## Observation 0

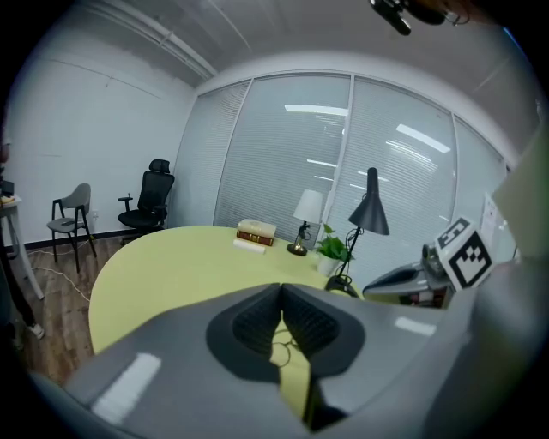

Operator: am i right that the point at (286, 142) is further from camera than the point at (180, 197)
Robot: No
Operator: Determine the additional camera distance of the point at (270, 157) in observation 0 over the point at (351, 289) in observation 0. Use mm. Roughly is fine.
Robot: The point at (270, 157) in observation 0 is farther by 644 millimeters.
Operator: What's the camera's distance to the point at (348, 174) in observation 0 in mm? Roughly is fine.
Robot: I'd say 878 millimeters.
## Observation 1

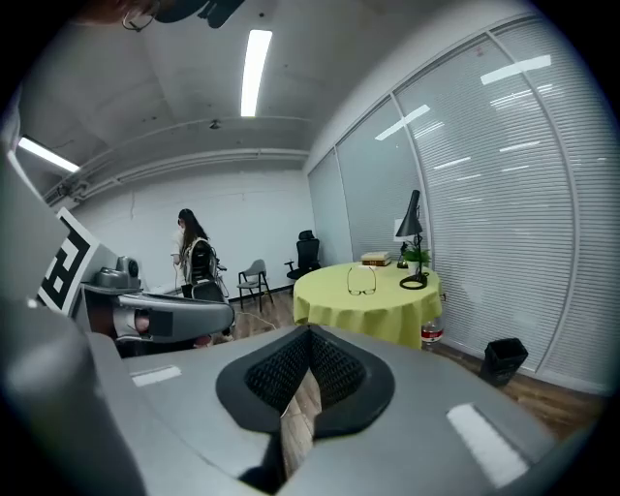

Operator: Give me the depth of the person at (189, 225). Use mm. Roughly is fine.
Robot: It's about 1130 millimeters away.
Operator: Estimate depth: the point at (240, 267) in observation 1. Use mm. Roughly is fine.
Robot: Looks like 2663 millimeters.
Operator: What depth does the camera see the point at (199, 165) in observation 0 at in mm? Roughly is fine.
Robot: About 1425 millimeters from the camera.
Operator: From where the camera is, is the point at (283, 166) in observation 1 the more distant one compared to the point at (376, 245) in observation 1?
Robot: Yes
